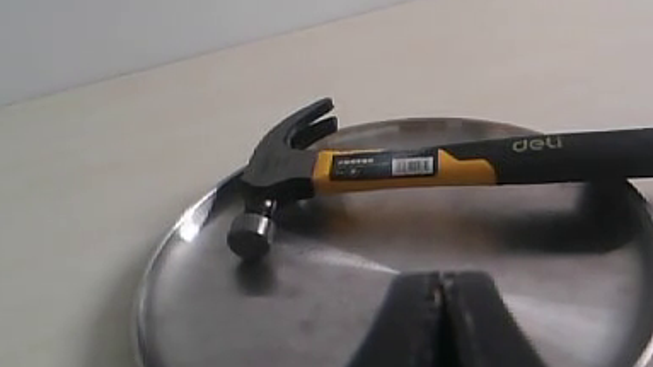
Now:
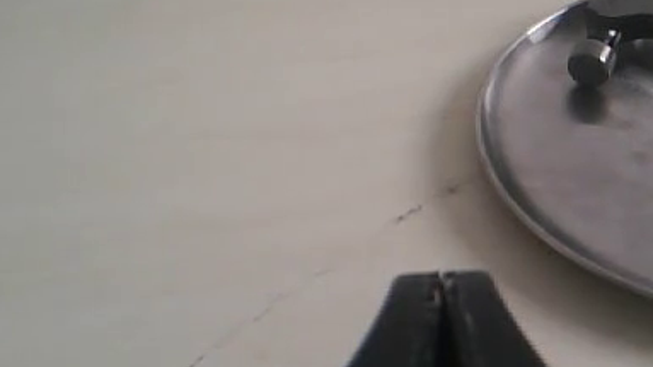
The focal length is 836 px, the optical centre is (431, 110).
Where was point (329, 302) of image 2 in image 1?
out of view
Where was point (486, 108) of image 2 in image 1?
[141, 310]
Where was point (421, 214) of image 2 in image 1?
out of view
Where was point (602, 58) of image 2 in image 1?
[260, 231]
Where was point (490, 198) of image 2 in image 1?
out of view
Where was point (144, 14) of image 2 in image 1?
out of view
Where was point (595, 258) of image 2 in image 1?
out of view
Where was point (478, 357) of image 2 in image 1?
on the gripper
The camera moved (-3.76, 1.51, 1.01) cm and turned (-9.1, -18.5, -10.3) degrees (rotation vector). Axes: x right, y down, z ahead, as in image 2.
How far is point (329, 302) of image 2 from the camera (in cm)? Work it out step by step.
Same point in image 1: out of view, so can't triangulate
Depth by eye ≈ 34.2 cm
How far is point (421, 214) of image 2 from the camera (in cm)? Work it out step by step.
Same point in image 1: out of view, so can't triangulate
Depth by eye ≈ 37.9 cm
